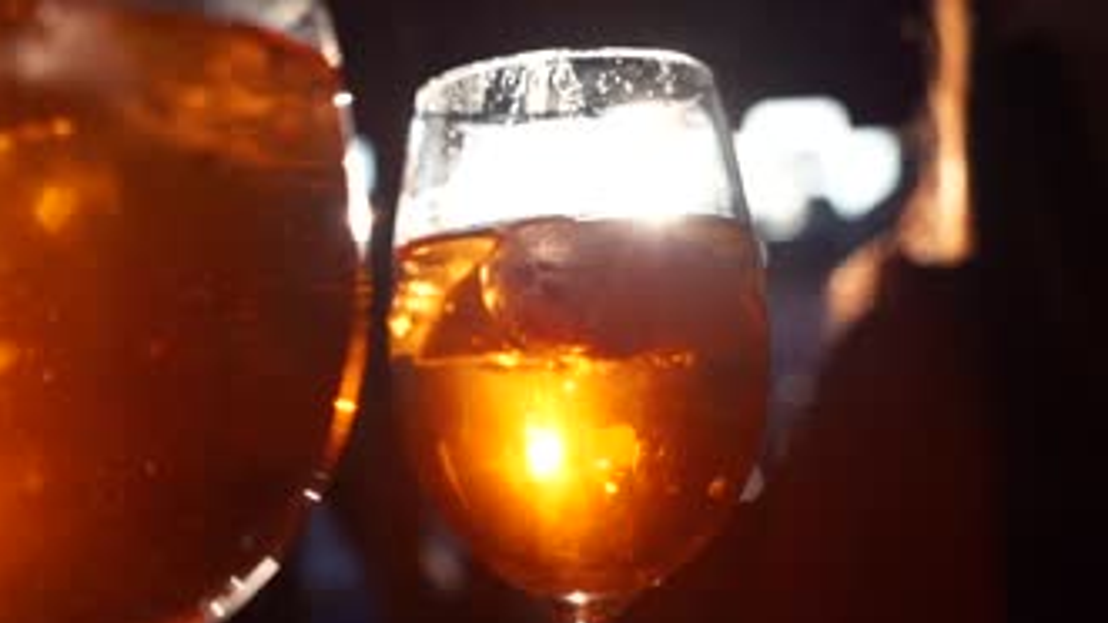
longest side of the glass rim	6.1 cm
